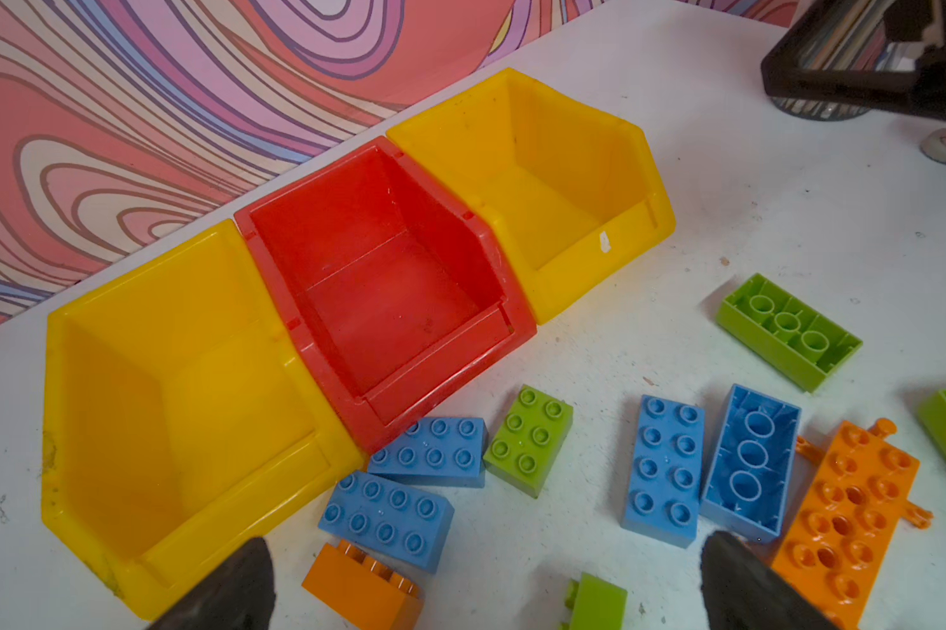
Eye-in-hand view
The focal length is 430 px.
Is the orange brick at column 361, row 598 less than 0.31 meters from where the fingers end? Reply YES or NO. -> YES.
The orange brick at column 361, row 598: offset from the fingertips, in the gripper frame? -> Left: 0.053 meters, down: 0.101 meters, forward: 0.055 meters.
